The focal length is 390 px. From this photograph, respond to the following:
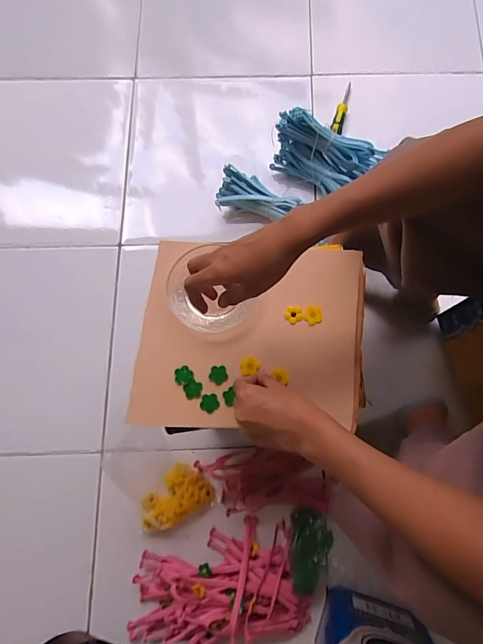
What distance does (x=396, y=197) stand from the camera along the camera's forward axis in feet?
1.01

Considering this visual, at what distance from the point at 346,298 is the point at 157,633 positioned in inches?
24.22

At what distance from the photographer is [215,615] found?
624mm

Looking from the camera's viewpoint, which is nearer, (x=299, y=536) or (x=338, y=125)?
(x=299, y=536)

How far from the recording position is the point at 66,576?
2.548ft

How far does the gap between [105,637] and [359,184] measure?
0.79 m

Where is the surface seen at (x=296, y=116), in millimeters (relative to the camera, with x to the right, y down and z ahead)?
(114, -373, 674)

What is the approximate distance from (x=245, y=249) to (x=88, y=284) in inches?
24.92

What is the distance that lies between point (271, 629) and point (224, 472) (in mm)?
244

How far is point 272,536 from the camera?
26.53 inches

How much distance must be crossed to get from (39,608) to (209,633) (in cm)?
30.7

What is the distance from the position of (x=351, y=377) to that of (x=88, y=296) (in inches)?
25.36

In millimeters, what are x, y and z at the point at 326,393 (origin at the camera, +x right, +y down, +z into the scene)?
(115, 88, 471)

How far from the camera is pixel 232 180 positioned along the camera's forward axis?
737mm

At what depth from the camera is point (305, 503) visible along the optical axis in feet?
2.22

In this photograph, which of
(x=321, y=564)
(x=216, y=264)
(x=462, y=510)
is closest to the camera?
(x=462, y=510)

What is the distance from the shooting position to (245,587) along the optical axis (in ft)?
2.07

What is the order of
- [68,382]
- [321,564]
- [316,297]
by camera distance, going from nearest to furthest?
[316,297], [321,564], [68,382]

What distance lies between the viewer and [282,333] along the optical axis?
0.50 metres

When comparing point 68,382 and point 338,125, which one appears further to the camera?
point 68,382

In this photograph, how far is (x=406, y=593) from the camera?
0.32 m

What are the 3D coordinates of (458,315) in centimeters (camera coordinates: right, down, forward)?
(35.9, -1.1, 56.0)

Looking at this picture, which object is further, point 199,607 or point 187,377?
point 199,607
